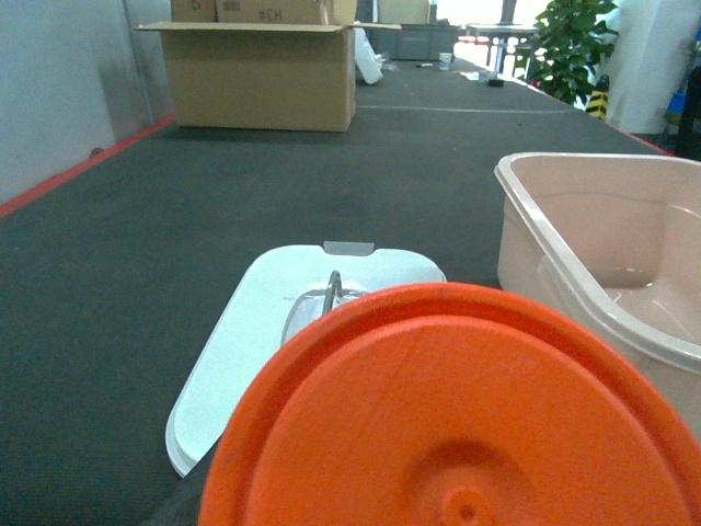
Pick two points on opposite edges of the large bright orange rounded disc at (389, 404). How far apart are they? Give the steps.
Actual size ≈ 6.9 cm
Edges: (238, 404), (667, 404)
Apparent size = 667 − 238 = 429 px
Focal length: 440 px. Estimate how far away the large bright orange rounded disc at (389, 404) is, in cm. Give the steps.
Depth = focal length × actual size ÷ apparent size = 440 × 6.9 ÷ 429 = 7.1 cm
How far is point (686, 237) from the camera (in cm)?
46.7
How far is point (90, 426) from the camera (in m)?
0.347
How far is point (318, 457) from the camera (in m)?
0.070
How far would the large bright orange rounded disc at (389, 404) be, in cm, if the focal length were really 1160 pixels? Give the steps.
Depth = focal length × actual size ÷ apparent size = 1160 × 6.9 ÷ 429 = 18.7 cm
